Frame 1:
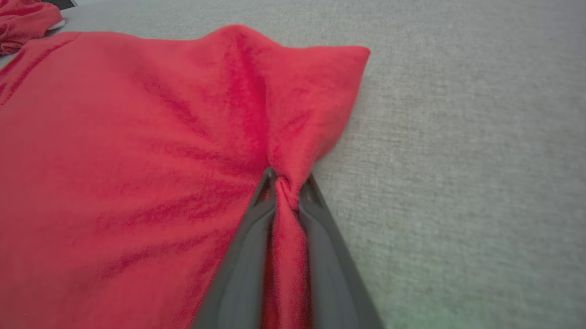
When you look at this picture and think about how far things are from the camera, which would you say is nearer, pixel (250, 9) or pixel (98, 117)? pixel (98, 117)
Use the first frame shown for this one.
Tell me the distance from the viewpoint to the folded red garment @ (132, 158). roughly 9.6 cm
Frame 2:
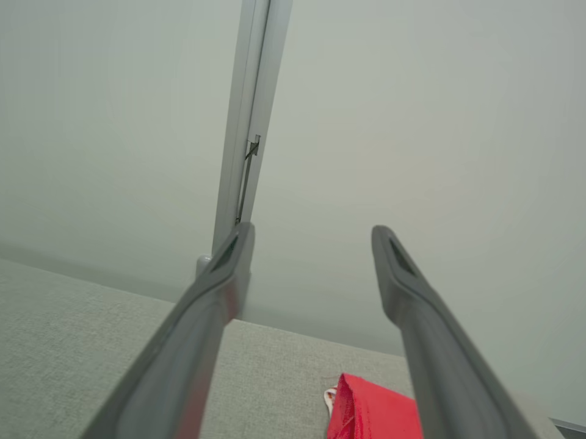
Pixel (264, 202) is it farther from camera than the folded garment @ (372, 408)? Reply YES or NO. YES
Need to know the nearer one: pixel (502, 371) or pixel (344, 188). pixel (344, 188)
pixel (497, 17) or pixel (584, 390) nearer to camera pixel (497, 17)
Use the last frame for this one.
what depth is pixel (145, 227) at roughly 59.2 cm
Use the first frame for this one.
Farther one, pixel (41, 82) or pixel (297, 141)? pixel (41, 82)
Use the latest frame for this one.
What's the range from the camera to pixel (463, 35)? roughly 37.4 cm
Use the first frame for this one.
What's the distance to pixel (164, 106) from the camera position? roughly 10.9 cm
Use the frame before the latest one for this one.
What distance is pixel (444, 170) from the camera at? roughly 9.2 cm
